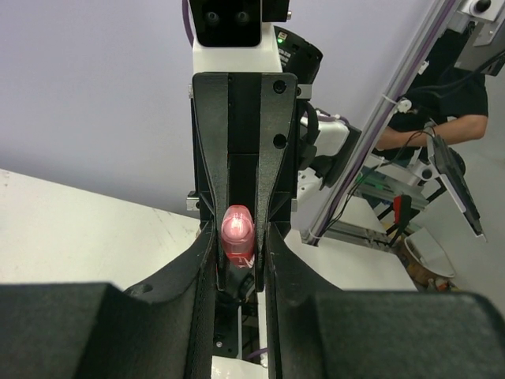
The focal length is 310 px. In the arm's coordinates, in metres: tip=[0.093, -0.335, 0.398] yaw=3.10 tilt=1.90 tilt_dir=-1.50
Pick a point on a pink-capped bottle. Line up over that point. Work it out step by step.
Pink-capped bottle: at (237, 228)
Where the gripper would land: below the image
Gap right in the image ≈ -0.005 m
Gap up in the image ≈ -0.012 m (measured parallel to the ground, though from here the point appears above the landing spot)
Image right, in the arm's axes = (cos(yaw), sin(yaw)) = (cos(3.10), sin(3.10)) = (-0.999, 0.042)
Image up, in the arm's axes = (-sin(yaw), cos(yaw)) = (-0.042, -0.999)
Move = gap right * image right + gap up * image up = -0.005 * (-0.999, 0.042) + (-0.012) * (-0.042, -0.999) = (0.005, 0.012) m
Goal = tip + move = (0.093, -0.335) + (0.005, 0.012) = (0.098, -0.323) m
Length of the move = sqrt(0.005^2 + 0.012^2) = 0.013 m
Lined up before moving (within 0.02 m)? 0.013 < 0.02, so yes
